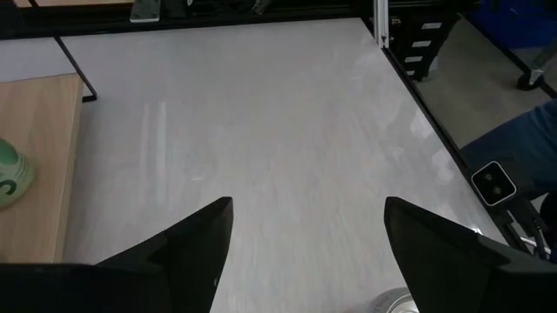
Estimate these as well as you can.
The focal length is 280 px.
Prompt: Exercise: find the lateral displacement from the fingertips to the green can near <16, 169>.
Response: left by 10.2 inches

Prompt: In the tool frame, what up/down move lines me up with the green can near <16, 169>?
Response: down by 1.7 inches

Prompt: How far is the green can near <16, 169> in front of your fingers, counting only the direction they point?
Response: 5.7 inches

